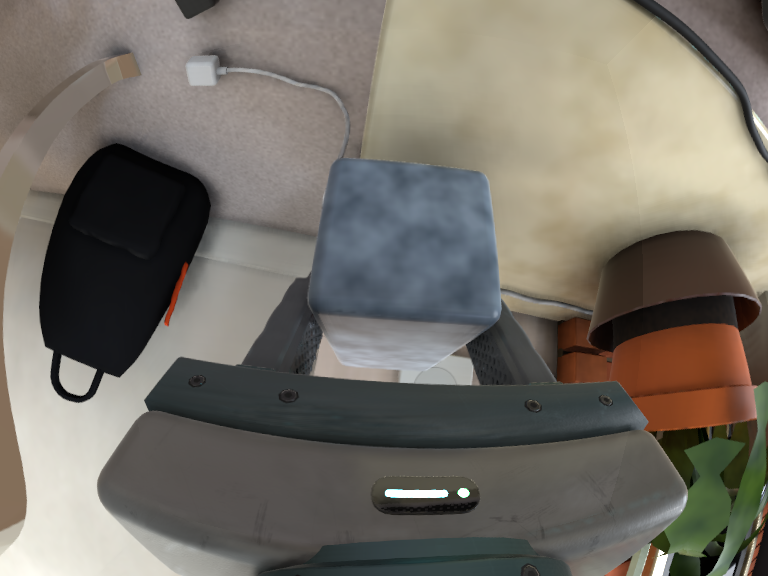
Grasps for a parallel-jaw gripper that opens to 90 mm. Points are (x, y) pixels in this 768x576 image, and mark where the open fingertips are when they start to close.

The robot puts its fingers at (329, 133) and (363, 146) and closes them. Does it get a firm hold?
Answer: Yes

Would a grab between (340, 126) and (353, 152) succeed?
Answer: No

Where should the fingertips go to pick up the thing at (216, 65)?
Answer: [[242, 75], [243, 50]]

